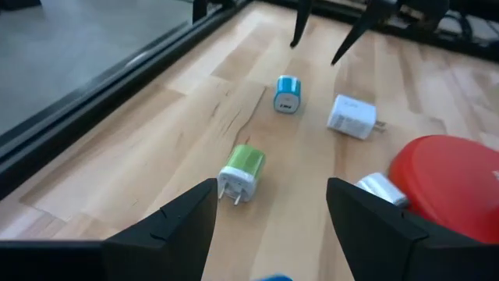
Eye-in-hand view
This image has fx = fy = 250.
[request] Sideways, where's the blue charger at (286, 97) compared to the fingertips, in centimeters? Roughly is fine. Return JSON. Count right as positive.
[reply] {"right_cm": 3}
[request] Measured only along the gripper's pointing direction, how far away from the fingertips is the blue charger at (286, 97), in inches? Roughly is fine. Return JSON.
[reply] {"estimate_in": 7}
